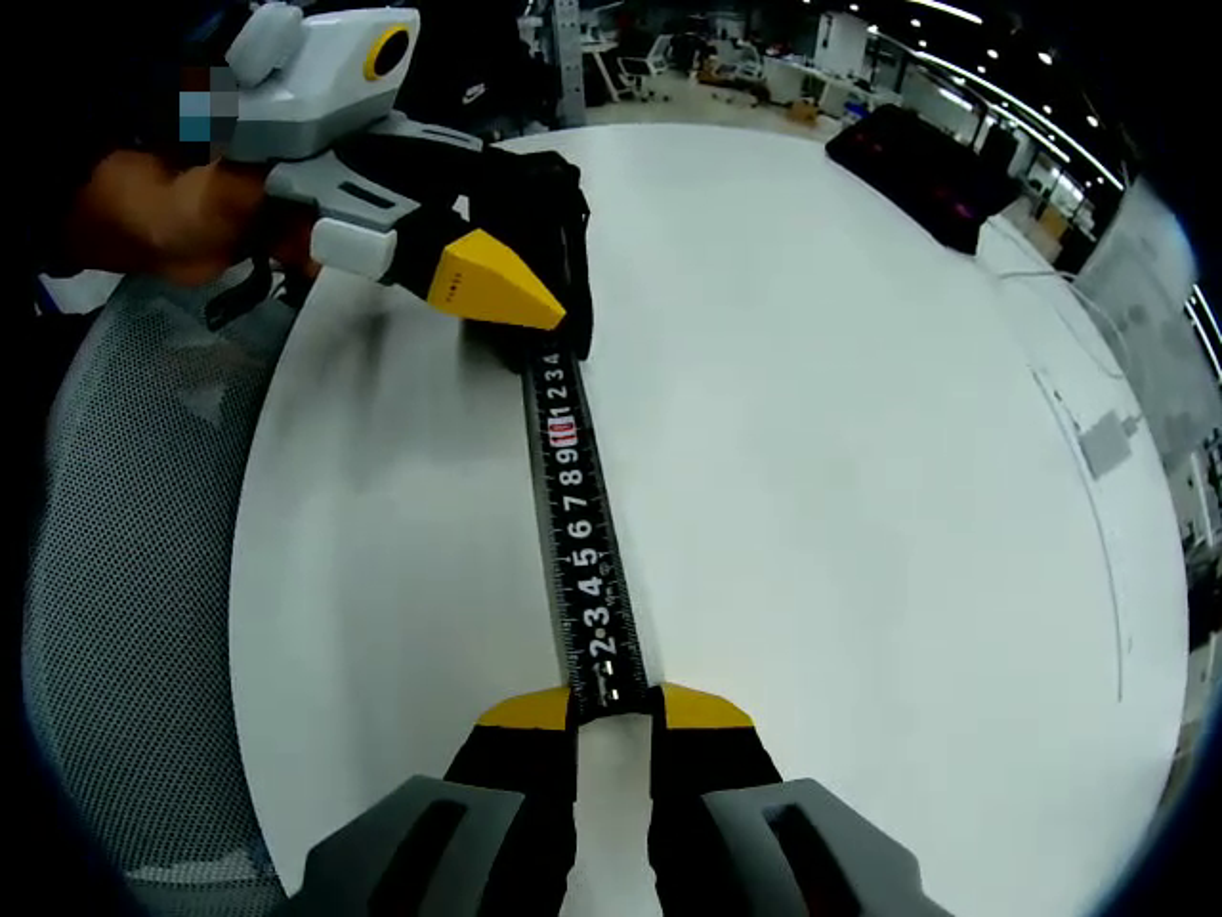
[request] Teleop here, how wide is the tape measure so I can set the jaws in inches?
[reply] Roughly 0.9 inches.
